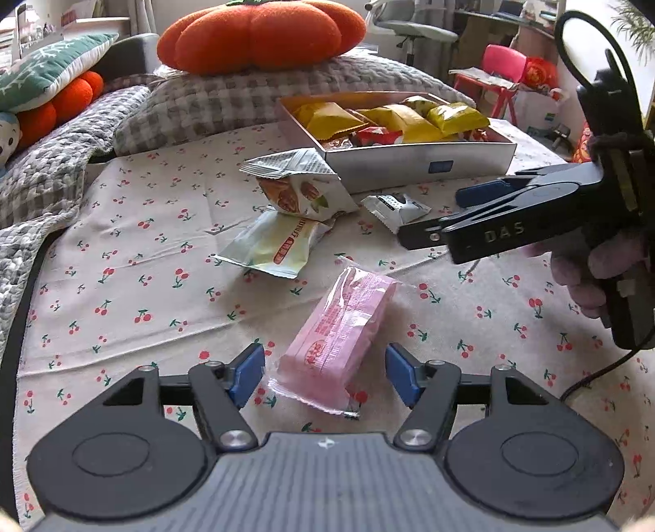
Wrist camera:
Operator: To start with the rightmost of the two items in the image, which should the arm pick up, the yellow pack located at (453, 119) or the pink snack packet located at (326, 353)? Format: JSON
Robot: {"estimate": "the yellow pack"}
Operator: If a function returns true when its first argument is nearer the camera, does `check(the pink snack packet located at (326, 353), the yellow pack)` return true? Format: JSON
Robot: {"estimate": "yes"}
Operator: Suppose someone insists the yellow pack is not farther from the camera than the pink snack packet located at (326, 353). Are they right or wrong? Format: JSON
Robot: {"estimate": "wrong"}
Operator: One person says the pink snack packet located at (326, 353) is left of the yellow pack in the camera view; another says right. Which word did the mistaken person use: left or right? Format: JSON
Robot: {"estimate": "right"}
